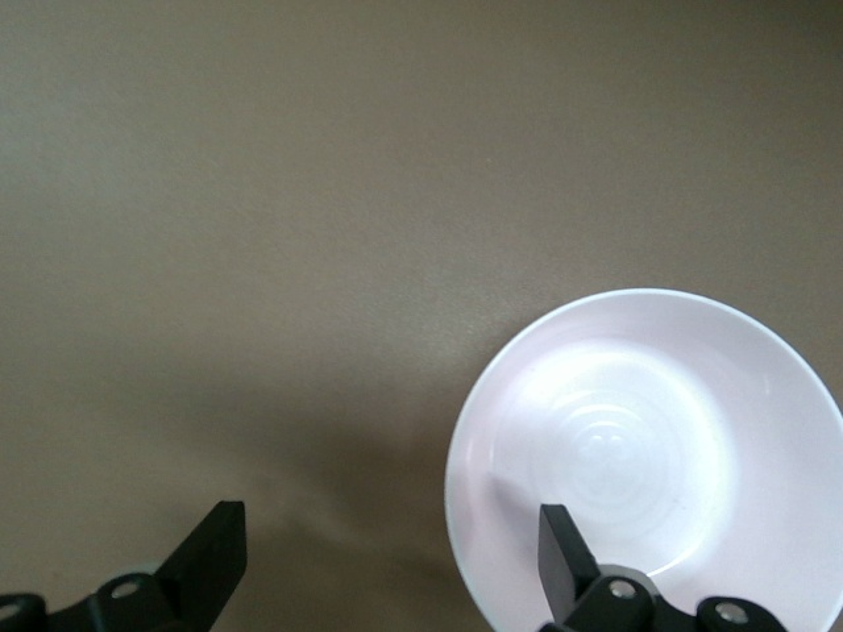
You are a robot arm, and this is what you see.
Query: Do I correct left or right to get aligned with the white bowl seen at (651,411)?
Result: right
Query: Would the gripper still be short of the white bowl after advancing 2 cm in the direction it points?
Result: yes
